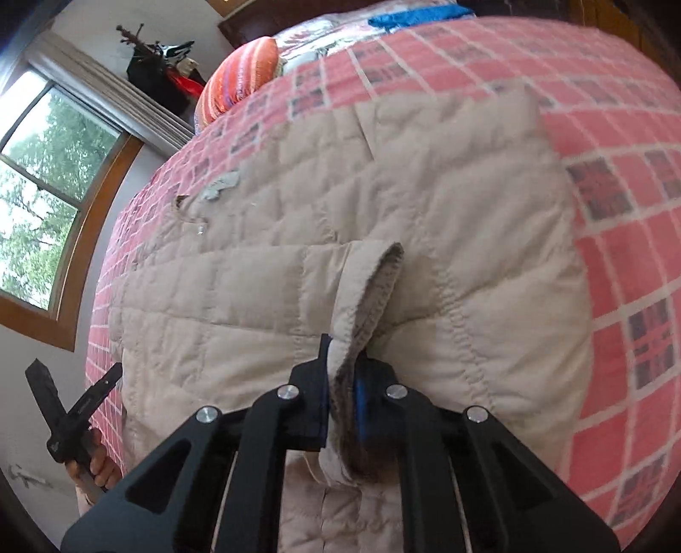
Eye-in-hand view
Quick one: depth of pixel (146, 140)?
Around 129.2cm
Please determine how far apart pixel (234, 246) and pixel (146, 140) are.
Around 196.7cm
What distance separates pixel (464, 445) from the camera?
Around 6.3cm
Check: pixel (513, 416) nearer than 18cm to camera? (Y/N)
Y
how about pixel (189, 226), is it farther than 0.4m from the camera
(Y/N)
N
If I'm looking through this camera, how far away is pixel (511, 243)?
Around 10.8cm
